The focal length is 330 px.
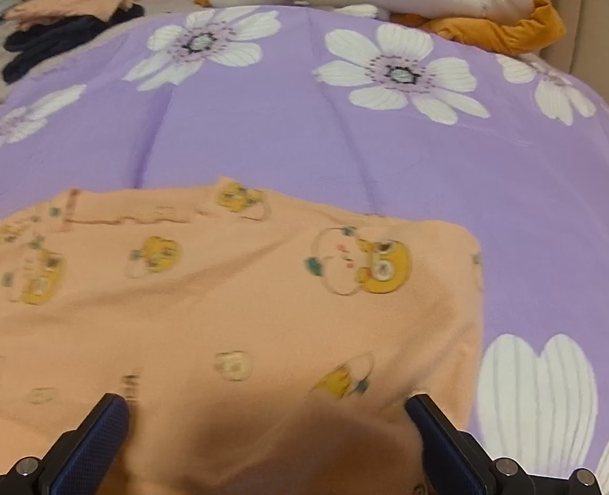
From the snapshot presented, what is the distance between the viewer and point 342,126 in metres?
0.266

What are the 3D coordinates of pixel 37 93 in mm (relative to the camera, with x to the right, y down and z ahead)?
(-487, -329, 425)

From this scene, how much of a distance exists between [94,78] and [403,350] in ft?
1.901

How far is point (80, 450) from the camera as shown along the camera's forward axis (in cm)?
5.9

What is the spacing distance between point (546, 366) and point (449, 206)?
4.53 inches

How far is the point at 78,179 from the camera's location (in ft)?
0.685

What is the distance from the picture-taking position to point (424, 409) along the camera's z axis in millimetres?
91

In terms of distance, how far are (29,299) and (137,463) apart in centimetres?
10.8

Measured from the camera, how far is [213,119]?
0.881ft

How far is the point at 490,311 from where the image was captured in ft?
0.476

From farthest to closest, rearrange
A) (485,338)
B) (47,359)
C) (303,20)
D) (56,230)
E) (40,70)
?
(40,70), (303,20), (56,230), (485,338), (47,359)

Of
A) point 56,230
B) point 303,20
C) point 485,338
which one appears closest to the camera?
point 485,338

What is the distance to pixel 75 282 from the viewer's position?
5.25 inches

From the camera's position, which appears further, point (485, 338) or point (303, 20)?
point (303, 20)

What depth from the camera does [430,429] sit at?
0.275 ft

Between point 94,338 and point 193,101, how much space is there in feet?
0.875

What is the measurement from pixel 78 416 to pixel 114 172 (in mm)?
179

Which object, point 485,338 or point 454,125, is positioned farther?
point 454,125

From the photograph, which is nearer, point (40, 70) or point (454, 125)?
point (454, 125)

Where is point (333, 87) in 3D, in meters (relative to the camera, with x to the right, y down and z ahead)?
(0.035, -0.180, 0.337)

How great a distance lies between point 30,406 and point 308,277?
0.447 feet

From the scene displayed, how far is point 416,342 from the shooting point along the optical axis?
0.388ft

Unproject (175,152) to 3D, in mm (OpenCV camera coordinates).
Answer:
(-94, -74, 228)
